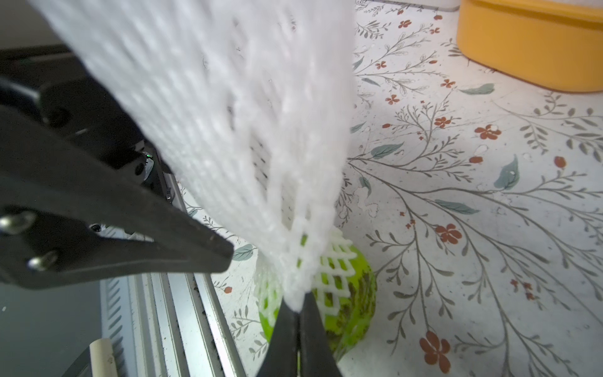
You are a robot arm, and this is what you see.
Prompt: is the point at x=138, y=339 closer than 10 cm to the camera
Yes or no?
Response: no

Prompt: Determine whether the point at x=418, y=321 is located at a distance greater than 25 cm from the camera. Yes or no?
Response: no

Prompt: distance from camera to the point at x=442, y=144?
Response: about 19.5 cm

Prompt: how far away is the point at x=386, y=324 from the camera in this shot
Response: about 14.9 cm

Prompt: What depth does the camera see the point at x=379, y=344 at?
Response: about 14.6 cm

Prompt: What distance is the point at x=495, y=83 from the camera at?
Response: about 20.5 cm

Prompt: How far into the scene is the point at x=408, y=159, counting from the camera?
Response: about 20.1 cm

